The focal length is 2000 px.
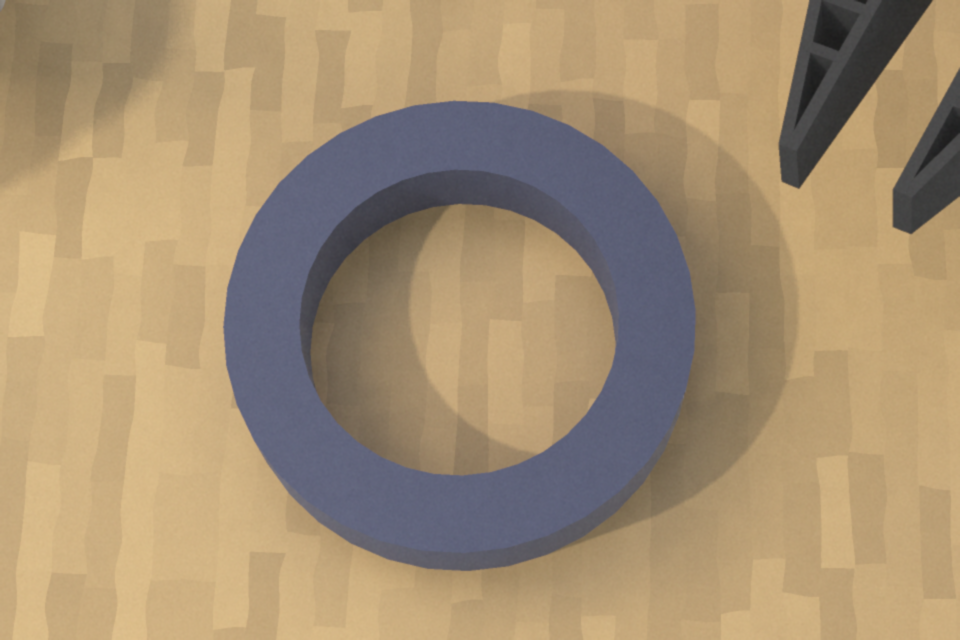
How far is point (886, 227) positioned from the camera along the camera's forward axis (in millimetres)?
504

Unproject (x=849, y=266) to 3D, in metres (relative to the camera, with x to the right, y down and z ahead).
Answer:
(0.093, -0.013, 0.501)

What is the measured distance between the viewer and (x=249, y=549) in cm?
48.5

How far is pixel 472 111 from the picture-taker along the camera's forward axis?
19.33 inches

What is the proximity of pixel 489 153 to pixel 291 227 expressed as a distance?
2.02 inches

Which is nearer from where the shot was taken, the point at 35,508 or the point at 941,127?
the point at 941,127

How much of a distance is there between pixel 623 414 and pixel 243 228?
112 mm

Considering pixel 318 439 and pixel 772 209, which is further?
pixel 772 209

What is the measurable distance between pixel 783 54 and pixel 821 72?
13.8 centimetres

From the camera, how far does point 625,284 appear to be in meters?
0.48

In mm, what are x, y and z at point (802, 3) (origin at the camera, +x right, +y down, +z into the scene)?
(84, -83, 523)

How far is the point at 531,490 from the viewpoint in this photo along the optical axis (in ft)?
1.52

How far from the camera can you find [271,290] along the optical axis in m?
0.48

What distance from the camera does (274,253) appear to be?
482 mm

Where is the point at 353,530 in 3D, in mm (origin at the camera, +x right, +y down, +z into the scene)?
(-29, 49, 463)

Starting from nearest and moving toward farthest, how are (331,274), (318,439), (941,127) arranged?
(941,127) < (318,439) < (331,274)

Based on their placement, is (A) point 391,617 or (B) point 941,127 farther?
(A) point 391,617

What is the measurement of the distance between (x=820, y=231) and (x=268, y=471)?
0.494ft

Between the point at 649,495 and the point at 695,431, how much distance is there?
20mm

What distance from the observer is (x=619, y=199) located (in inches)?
19.01

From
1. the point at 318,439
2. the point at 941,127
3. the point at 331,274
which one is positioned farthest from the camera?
the point at 331,274

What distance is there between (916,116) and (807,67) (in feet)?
0.47

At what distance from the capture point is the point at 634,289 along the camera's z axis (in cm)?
47.6
